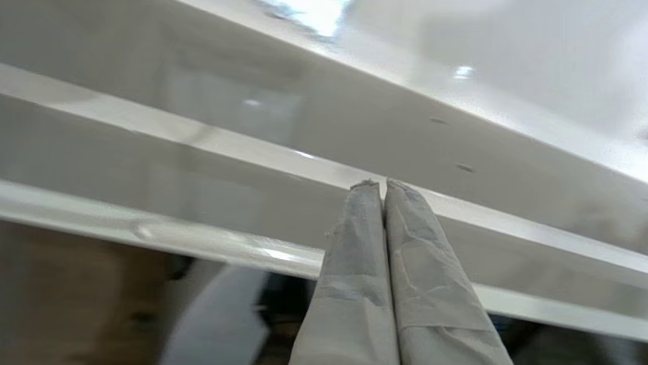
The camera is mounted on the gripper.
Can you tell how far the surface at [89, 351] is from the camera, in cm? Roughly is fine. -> 114 cm
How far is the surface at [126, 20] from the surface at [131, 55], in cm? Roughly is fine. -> 4 cm
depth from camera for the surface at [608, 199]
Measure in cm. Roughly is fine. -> 46 cm
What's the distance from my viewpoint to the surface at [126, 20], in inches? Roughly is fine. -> 13 in
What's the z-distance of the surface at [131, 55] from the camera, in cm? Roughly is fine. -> 30 cm
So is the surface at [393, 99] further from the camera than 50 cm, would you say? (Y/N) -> N
